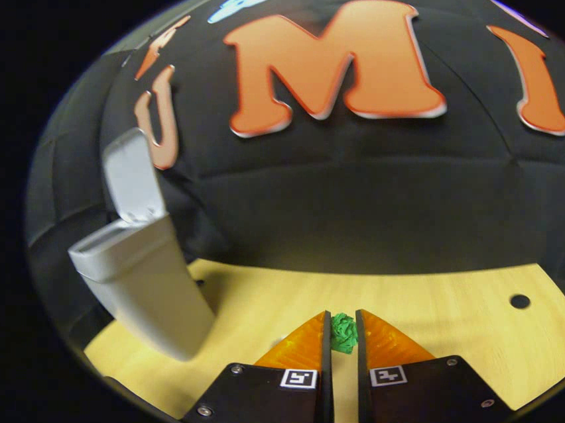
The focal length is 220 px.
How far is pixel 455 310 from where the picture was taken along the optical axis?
0.916ft

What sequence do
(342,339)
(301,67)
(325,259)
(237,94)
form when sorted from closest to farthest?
(342,339) < (301,67) < (237,94) < (325,259)

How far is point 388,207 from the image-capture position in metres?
0.378

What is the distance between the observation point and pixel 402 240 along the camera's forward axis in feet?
1.307

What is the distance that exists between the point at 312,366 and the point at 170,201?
2.160ft

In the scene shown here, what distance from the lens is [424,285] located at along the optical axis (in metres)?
0.384

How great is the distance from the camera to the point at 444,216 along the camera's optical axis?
1.086ft

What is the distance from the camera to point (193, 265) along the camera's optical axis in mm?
745

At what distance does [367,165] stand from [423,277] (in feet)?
1.120

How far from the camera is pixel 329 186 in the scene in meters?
0.409

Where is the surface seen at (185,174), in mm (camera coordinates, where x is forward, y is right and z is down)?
(547, -278, -116)

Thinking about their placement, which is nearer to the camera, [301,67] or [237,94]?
[301,67]

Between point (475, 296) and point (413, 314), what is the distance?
16.1 cm

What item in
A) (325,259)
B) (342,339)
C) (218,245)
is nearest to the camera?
(342,339)

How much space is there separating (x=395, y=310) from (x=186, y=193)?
63.3cm

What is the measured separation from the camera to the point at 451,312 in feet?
0.924

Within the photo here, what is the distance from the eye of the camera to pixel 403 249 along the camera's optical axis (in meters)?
0.407

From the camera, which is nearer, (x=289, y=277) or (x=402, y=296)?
(x=402, y=296)

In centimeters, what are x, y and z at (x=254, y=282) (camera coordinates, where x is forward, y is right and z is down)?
(58.0, -8.9, 22.9)

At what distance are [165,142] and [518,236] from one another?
3.107ft

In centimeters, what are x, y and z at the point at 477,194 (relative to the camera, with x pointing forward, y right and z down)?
(27.8, 36.3, -4.3)

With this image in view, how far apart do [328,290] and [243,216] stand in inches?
11.86

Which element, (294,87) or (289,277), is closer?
(294,87)
